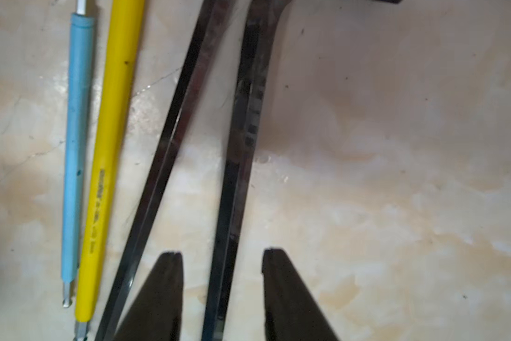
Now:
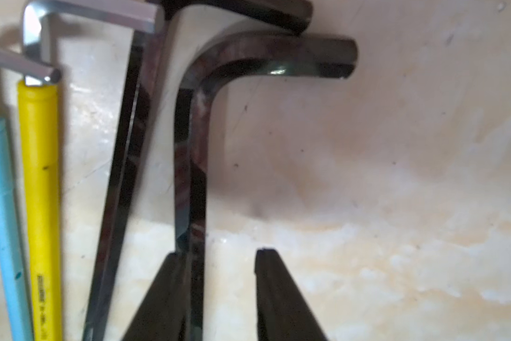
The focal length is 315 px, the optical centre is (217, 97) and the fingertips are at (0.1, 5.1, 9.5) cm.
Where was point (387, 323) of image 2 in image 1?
[402, 265]
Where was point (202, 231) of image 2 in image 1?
[253, 142]
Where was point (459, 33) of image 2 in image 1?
out of view
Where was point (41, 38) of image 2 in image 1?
out of view
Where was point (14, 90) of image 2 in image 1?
out of view
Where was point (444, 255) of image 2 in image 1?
[462, 198]
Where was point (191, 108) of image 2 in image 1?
[263, 15]
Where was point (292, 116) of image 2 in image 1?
[341, 44]
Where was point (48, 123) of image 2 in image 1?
[134, 21]
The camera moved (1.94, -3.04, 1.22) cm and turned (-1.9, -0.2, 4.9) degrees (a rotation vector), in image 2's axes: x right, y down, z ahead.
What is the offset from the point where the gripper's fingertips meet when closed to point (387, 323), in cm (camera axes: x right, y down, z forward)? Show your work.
Same point in image 1: (402, 265)
Lens distortion: small
Without the rotation = (402, 265) rotated by (1.9, 0.2, -4.9) degrees = (414, 236)
Shift in y = 236 - 323 = -87 px
Pixels from centre = 236 - 97 = 139 px
Depth = (focal length · move down - pixels from centre · move ahead) / shift = (315 · (-3.04) - 139 · 1.22) / (-87) = (-957.6 - 169.58) / (-87) = -1127.18 / (-87) = 13.0 cm
Right of the camera ≈ 7.0 cm
Down from the camera ≈ 8.8 cm
From the fingertips = (right, down, depth) - fingertips = (7.0, 8.8, 13.0) - (0.1, 5.1, 9.5) = (6.9, 3.7, 3.5) cm
If I closed now, would that point be between the fingertips? no
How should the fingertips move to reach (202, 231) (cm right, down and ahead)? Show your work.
Same point in image 1: (253, 142)
Lens distortion: small
Without the rotation = (253, 142) rotated by (1.9, 0.2, -4.9) degrees = (257, 128)
Shift in y = 128 - 231 = -103 px
Pixels from centre = 128 - 97 = 31 px
Depth = (focal length · move down - pixels from centre · move ahead) / shift = (315 · (-3.04) - 31 · 1.22) / (-103) = (-957.6 - 37.82) / (-103) = -995.42 / (-103) = 9.7 cm
Right of the camera ≈ -0.5 cm
Down from the camera ≈ 3.8 cm
From the fingertips = (right, down, depth) - fingertips = (-0.5, 3.8, 9.7) - (0.1, 5.1, 9.5) = (-0.6, -1.3, 0.2) cm
If I closed now, would that point be between the fingertips? maybe
